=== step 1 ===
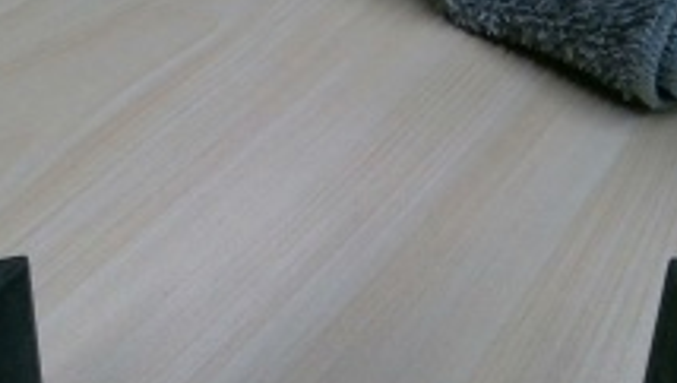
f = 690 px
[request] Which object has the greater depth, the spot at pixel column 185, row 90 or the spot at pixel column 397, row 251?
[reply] spot at pixel column 185, row 90
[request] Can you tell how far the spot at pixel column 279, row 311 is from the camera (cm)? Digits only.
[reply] 15.1
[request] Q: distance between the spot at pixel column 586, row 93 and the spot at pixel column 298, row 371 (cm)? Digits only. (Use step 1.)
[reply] 12.4
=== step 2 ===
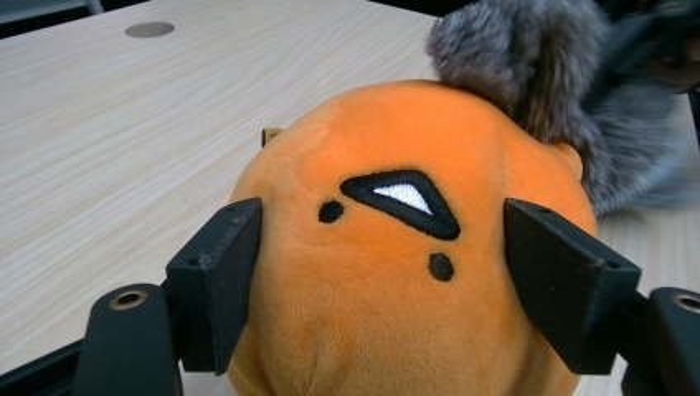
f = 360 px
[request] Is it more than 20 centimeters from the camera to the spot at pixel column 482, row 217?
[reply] Nope.
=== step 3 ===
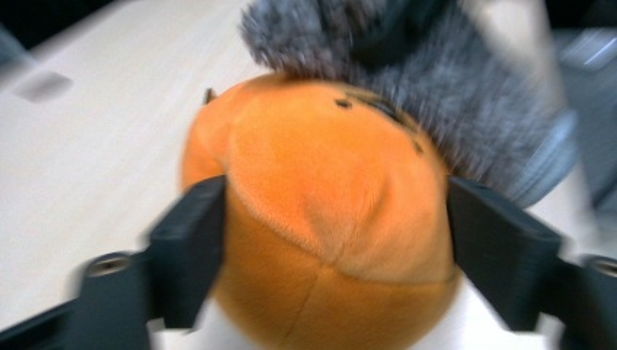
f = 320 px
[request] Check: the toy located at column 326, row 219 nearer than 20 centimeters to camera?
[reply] Yep.
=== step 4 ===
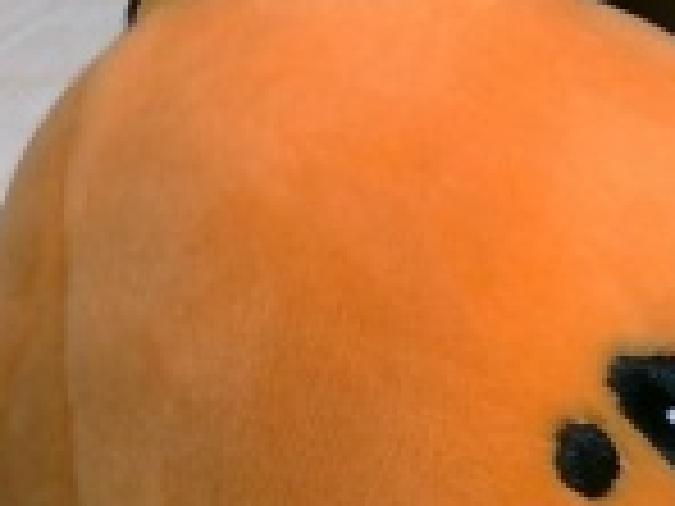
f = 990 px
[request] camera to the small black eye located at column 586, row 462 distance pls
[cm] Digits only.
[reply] 8.4
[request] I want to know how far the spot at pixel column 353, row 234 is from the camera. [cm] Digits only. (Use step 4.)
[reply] 9.9
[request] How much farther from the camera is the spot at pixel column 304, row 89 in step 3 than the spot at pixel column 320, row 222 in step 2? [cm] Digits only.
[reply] 2.8
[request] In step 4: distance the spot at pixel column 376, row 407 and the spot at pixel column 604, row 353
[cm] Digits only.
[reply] 2.1
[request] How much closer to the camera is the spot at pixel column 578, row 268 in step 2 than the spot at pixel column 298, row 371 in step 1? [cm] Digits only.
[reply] 7.9
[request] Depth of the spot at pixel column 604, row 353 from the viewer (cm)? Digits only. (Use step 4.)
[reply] 8.7
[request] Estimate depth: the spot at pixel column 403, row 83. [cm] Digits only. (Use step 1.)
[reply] 20.8
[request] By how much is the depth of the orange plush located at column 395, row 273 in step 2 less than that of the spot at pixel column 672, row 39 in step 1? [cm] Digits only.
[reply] 11.6
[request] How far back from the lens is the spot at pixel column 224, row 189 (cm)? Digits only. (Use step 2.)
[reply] 21.8
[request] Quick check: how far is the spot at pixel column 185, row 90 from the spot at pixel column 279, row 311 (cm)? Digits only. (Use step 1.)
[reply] 8.1
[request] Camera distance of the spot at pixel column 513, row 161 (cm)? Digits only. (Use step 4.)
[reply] 9.7
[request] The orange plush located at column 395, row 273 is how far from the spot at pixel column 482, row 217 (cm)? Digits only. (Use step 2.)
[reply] 2.5
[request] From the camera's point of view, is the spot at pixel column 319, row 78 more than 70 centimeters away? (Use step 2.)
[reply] Nope.
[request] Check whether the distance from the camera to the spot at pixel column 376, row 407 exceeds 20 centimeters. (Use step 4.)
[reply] Nope.
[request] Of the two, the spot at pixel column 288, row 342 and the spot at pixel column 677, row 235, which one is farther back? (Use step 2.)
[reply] spot at pixel column 677, row 235
